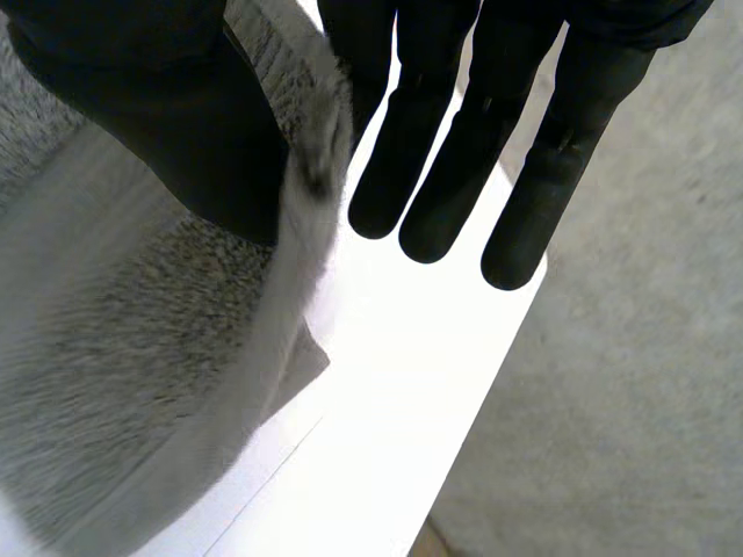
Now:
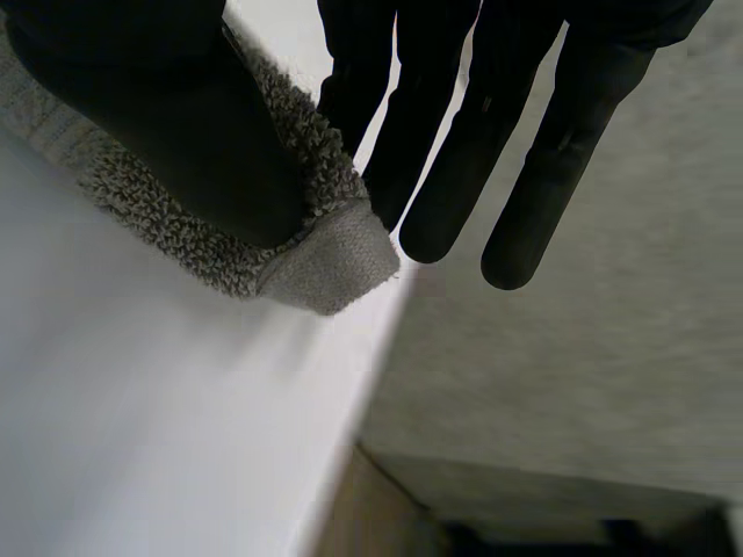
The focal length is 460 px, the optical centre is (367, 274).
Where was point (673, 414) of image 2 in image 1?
out of view
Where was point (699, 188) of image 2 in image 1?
out of view
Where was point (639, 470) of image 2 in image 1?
out of view
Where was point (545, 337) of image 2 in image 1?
[626, 465]
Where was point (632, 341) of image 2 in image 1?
[722, 486]
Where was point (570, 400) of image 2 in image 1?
[658, 535]
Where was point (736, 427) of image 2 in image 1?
out of view
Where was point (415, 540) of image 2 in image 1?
out of view
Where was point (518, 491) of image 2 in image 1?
out of view
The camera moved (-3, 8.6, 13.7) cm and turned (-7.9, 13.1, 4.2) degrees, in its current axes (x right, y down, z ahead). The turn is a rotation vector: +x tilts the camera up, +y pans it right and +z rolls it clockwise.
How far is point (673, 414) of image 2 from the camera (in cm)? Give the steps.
Match in image 1: out of view, so can't triangulate
Estimated depth ≈ 84.8 cm
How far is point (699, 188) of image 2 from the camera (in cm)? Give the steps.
Match in image 1: out of view, so can't triangulate
Estimated depth ≈ 60.2 cm
